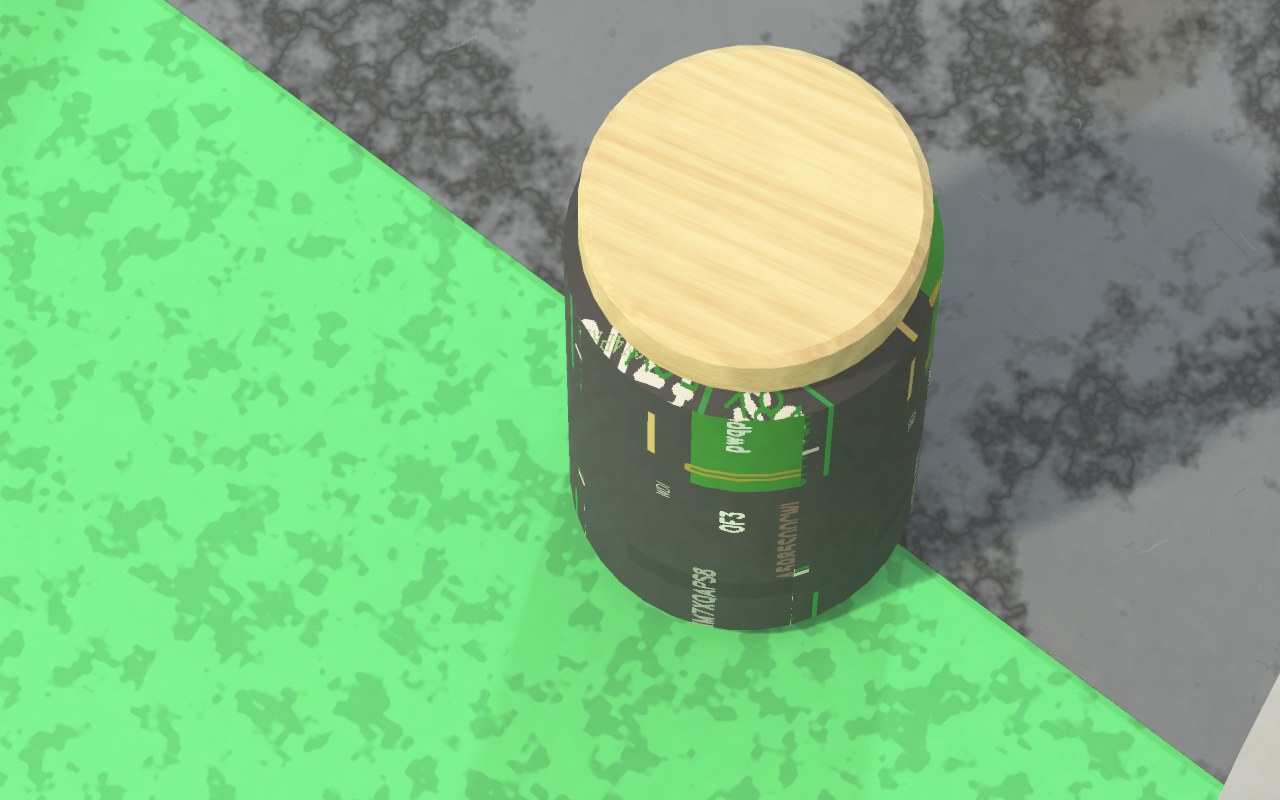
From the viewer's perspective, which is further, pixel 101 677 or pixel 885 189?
pixel 101 677

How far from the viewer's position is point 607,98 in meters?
1.202

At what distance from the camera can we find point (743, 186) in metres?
1.042

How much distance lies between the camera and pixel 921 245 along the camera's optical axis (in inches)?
40.86

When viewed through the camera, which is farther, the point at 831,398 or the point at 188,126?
the point at 188,126

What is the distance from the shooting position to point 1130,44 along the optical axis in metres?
1.207

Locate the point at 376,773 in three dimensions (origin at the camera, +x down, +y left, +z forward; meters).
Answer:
(0.076, 0.054, 1.144)

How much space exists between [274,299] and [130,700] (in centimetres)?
9.4

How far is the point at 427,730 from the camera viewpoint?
3.766 feet

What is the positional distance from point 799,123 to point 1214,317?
168mm

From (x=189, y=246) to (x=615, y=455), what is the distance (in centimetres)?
14.1

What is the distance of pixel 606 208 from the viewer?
3.412 ft

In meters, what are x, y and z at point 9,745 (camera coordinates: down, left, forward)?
(0.071, 0.129, 1.147)

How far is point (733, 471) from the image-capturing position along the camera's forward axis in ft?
3.507

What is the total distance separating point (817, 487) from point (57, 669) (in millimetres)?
174

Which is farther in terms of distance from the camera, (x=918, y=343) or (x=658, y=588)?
(x=658, y=588)

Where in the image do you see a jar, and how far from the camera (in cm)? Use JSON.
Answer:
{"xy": [749, 335], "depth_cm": 103.0}

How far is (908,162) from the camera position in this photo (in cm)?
104.4
